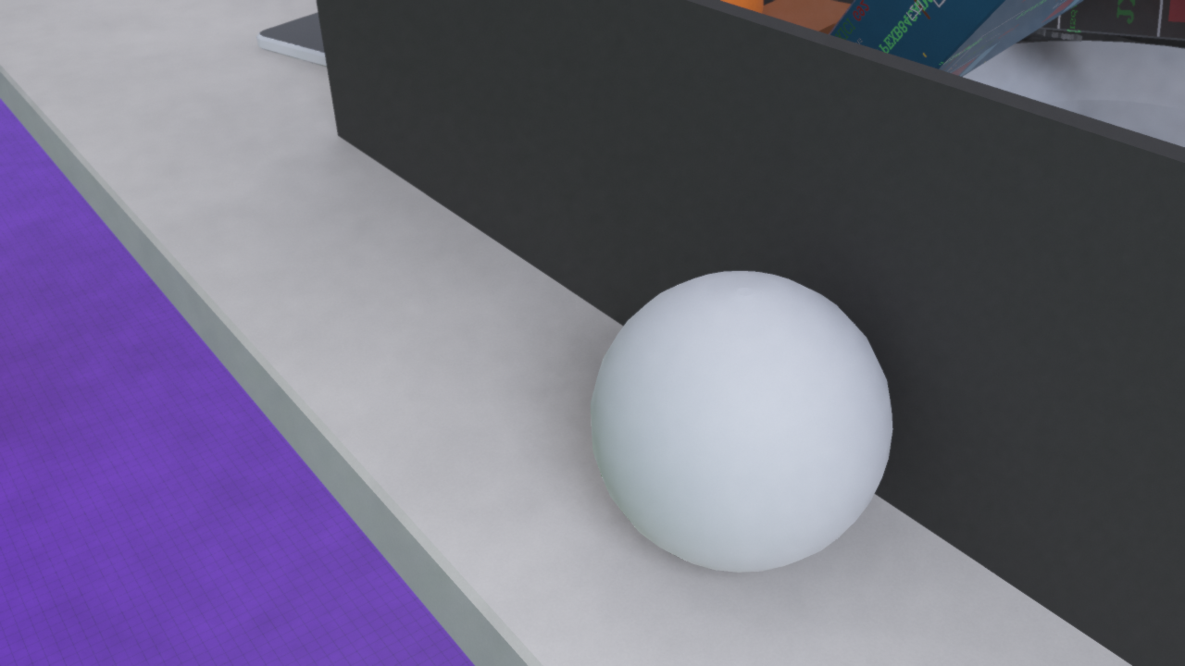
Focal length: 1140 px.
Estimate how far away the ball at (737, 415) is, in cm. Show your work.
Real size ≈ 7.1 cm
Edge pixels: (681, 283), (800, 559)
Size in pixels = √((800 − 681)² + (559 − 283)²) = 301 px
Distance = focal length × real size ÷ size in pixels = 1140 × 7.1 ÷ 301 = 26.9 cm
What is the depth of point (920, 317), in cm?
27.9
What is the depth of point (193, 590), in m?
1.175
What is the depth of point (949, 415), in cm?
28.3
